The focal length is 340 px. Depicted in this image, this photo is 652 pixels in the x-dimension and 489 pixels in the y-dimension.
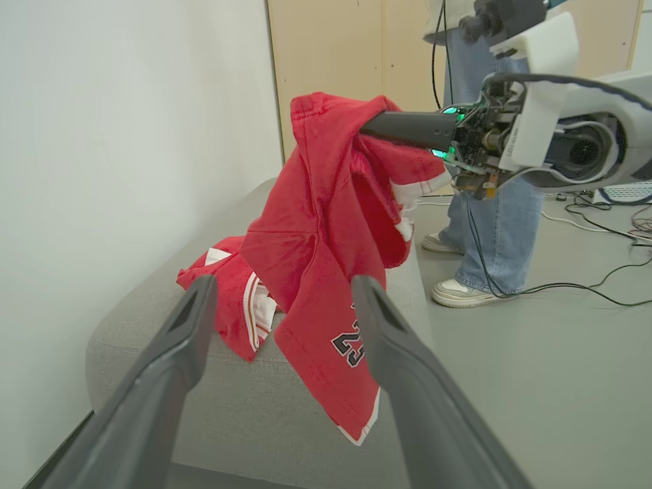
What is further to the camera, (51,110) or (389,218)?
(51,110)

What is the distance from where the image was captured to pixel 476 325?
1.05m

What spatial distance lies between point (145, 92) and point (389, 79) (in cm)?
171.0

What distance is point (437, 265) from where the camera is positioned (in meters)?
1.41

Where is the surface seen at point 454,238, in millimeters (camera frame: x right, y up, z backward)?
(515, 22, -1421)

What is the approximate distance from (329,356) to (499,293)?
103.4cm

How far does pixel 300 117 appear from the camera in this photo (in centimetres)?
25.4

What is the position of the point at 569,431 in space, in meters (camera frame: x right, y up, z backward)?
(0.504, -0.387, -0.709)

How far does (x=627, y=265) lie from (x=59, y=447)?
189.4cm

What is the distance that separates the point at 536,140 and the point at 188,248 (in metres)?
0.74

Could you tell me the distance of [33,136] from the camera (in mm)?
618

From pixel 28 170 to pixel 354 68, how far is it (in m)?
2.02

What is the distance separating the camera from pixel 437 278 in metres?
1.30

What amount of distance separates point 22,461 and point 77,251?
1.456 feet

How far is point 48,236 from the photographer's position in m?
0.65

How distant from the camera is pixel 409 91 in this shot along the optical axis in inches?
87.53

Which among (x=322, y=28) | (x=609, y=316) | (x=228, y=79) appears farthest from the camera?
(x=322, y=28)

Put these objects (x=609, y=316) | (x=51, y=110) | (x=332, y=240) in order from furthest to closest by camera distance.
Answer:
(x=609, y=316) > (x=51, y=110) > (x=332, y=240)

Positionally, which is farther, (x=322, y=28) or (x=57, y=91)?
(x=322, y=28)

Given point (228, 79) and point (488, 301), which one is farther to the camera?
point (228, 79)

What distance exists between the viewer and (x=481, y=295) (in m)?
1.15

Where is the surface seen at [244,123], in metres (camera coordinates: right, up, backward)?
(-0.389, 0.579, -1.621)

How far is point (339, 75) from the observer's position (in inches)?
85.87
